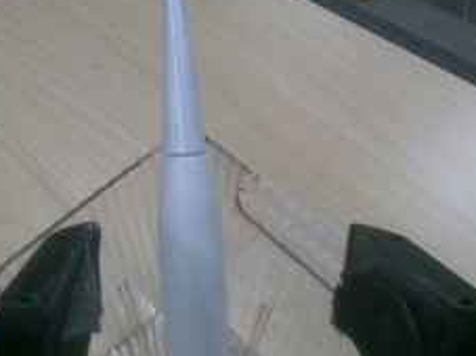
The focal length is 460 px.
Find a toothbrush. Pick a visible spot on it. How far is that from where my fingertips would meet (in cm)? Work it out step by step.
Where the fingertips would meet: at (215, 250), depth ≈ 11.2 cm
Toothbrush: at (191, 235), depth ≈ 15.6 cm
Forward = object depth - fingertip depth = 15.6 - 11.2 = 4.4 cm
Right of the fingertips ≈ -0.5 cm
Down from the fingertips ≈ -0.2 cm
Total distance = √(forward² + right² + down²) = √(4.4² + (-0.5)² + (-0.2)²) = 4.4 cm
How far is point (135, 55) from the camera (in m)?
0.385
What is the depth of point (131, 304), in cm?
22.4
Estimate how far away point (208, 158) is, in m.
0.162
